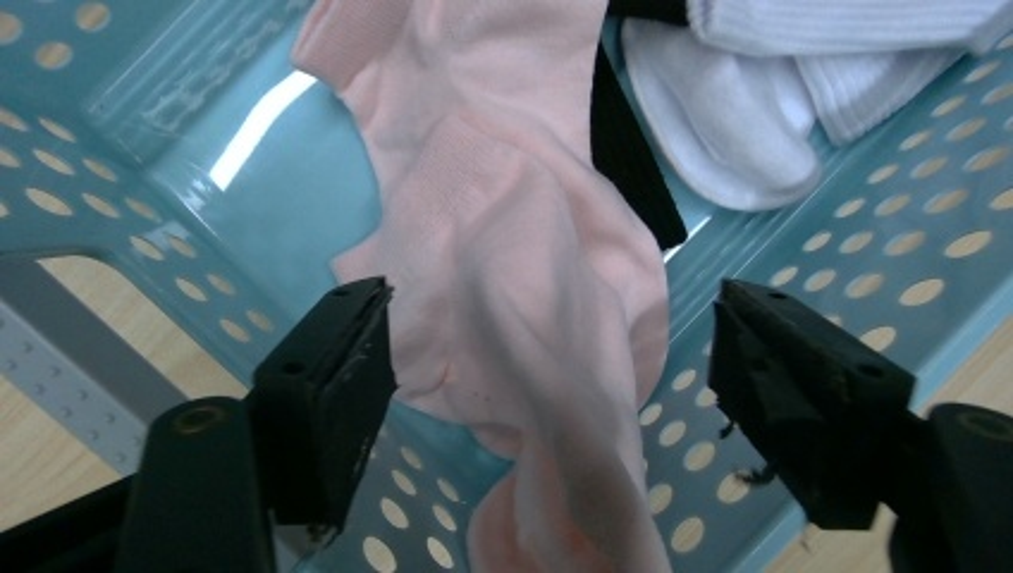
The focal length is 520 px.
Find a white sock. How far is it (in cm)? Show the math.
Position in the image: (727, 106)
Endpoints: (635, 97), (810, 148)
Apparent size = sqrt((810 - 635)**2 + (148 - 97)**2) = 182 px
True size ~ 5.7 cm
Depth = focal length * true size / apparent size = 520 * 5.7 / 182 = 16.3 cm
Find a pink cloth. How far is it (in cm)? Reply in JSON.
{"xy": [512, 247], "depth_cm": 14.1}
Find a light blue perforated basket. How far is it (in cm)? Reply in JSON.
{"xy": [185, 165], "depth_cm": 16.5}
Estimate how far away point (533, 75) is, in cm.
15.0
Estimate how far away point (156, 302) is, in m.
0.123
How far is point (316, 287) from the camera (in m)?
0.171
